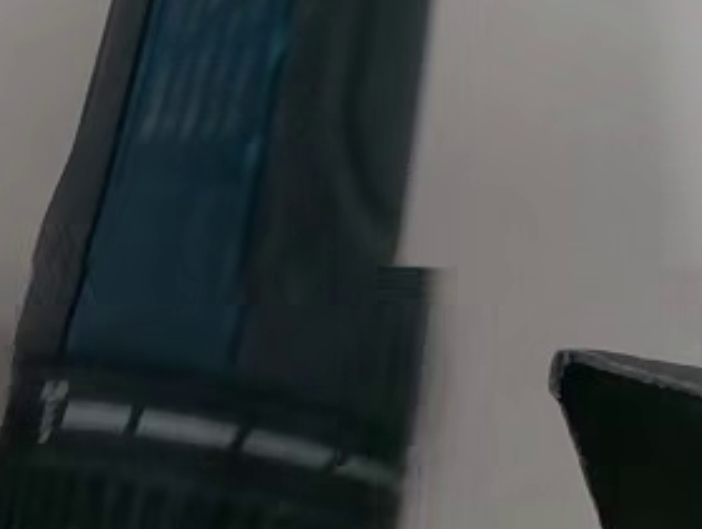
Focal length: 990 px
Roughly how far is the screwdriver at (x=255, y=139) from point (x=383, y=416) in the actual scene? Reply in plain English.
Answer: The vector from the screwdriver at (x=255, y=139) to point (x=383, y=416) has a length of 1.1 inches.
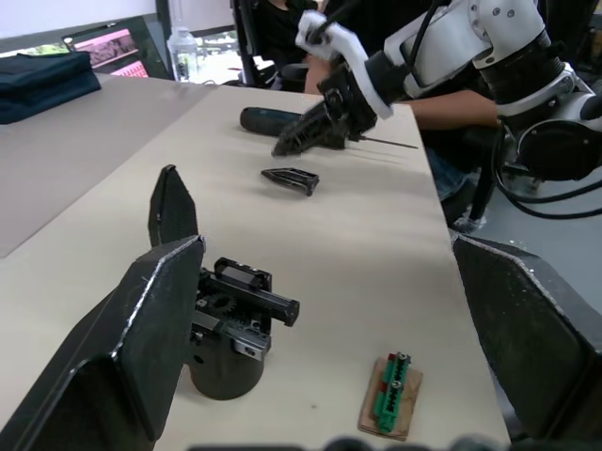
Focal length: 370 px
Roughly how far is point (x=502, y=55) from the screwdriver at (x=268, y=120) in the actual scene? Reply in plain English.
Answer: The vector from point (x=502, y=55) to the screwdriver at (x=268, y=120) has a length of 12.4 inches.
